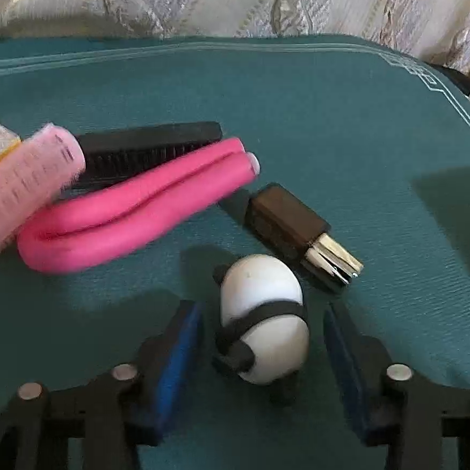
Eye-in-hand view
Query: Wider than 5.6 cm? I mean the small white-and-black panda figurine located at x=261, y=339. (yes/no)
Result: no
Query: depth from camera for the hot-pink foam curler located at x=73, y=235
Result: 12.3 cm.
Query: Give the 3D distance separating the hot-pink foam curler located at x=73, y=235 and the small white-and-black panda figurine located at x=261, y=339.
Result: ~8.8 cm
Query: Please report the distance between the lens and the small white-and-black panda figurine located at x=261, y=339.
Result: 10.2 cm, roughly.
